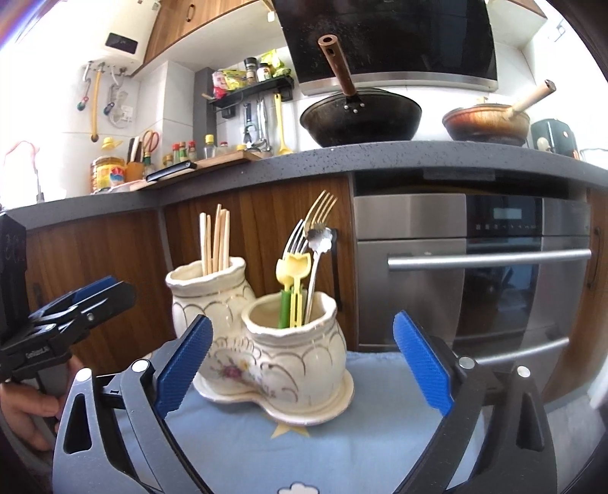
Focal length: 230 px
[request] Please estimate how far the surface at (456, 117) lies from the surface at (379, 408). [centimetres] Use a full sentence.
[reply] The Euclidean distance from the surface at (456, 117) to the surface at (379, 408) measures 73.5 cm.
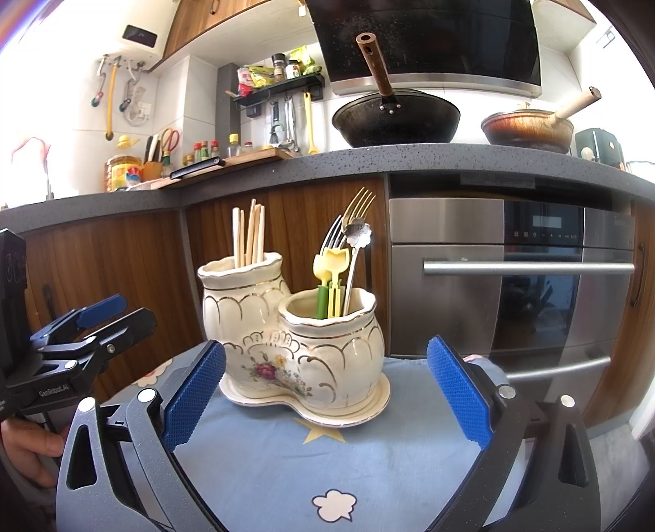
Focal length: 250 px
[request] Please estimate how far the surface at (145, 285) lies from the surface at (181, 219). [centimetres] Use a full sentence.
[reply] The Euclidean distance from the surface at (145, 285) to the surface at (181, 219) measures 18.6 cm.
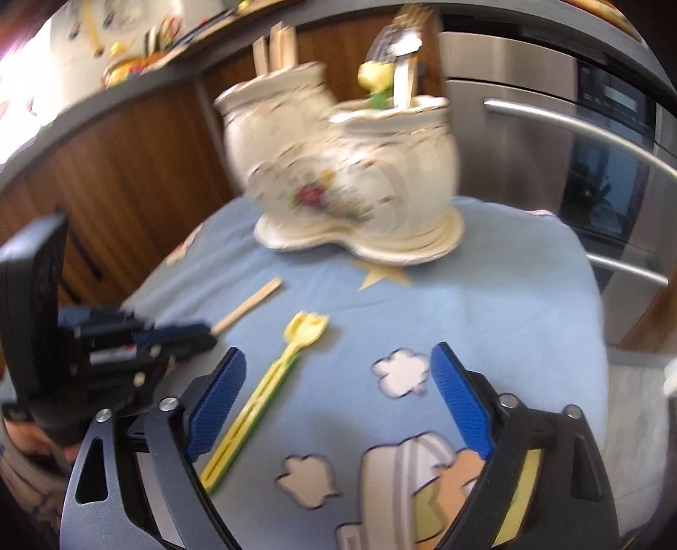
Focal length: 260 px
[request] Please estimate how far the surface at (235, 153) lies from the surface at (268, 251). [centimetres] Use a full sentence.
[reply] The Euclidean distance from the surface at (235, 153) to the surface at (268, 251) measures 10.2 cm.
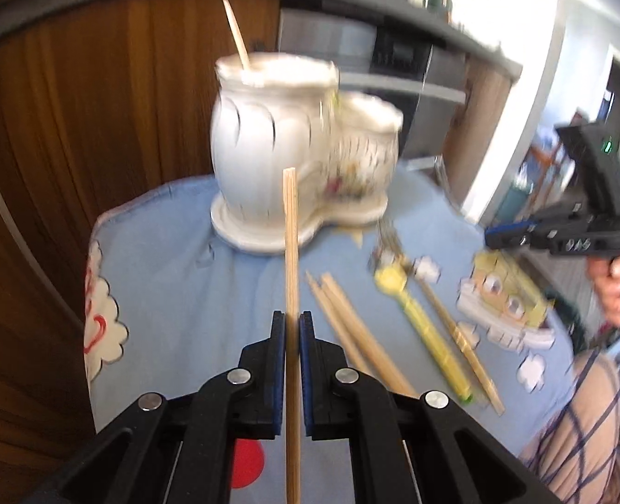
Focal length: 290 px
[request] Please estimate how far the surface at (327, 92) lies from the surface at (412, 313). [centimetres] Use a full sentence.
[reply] The Euclidean distance from the surface at (327, 92) to the surface at (412, 313) measures 18.2 cm.
